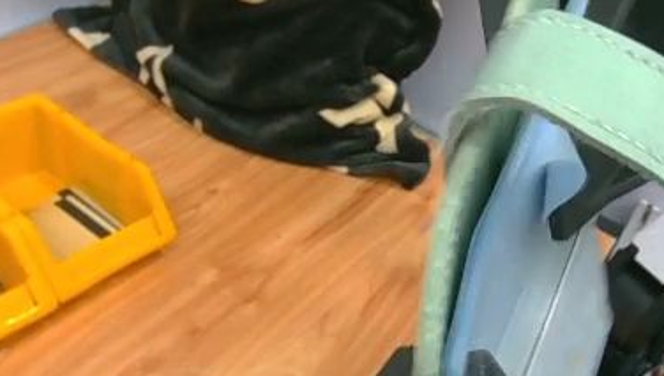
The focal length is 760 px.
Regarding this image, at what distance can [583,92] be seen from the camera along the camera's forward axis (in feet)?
0.35

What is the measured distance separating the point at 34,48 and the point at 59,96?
0.313 feet

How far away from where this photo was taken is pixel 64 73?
90.9 centimetres

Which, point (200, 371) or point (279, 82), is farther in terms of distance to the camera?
point (279, 82)

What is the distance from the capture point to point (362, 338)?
0.68 m

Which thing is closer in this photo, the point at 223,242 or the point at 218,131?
the point at 223,242

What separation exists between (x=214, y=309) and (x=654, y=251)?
14.73 inches

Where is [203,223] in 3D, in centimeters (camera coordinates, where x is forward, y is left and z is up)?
(75.8, 11.9, -3.6)

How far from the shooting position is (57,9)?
3.232 ft

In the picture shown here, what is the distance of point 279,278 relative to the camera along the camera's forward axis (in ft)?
2.35

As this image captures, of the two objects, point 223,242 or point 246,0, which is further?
point 246,0

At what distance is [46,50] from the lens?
0.94 meters

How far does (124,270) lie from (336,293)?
0.19 meters

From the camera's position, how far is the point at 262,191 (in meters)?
0.81

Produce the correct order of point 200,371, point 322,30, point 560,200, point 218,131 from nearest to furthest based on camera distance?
point 560,200, point 200,371, point 322,30, point 218,131

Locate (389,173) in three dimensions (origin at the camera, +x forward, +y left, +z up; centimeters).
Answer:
(85.5, -6.6, 1.5)

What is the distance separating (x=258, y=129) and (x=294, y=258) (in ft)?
0.56

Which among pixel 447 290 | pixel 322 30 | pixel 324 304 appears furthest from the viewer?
pixel 322 30

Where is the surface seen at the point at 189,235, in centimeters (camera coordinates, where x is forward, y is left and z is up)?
(74.0, 13.0, -4.6)

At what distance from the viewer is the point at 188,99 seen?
2.826 ft

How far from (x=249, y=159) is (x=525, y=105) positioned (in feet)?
2.44

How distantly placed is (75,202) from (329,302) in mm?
249

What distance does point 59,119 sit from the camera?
72.3 cm
